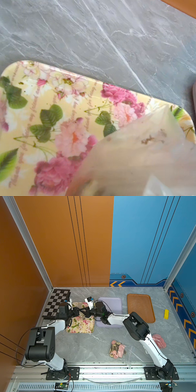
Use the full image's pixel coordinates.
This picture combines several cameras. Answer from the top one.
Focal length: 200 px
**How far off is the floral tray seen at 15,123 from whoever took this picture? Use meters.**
0.177

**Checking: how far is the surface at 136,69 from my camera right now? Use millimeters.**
263

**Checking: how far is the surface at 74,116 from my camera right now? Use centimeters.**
19.8

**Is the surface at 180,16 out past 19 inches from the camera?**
No.

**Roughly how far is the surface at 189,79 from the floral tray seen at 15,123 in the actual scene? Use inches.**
9.7

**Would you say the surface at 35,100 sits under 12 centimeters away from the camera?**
No.

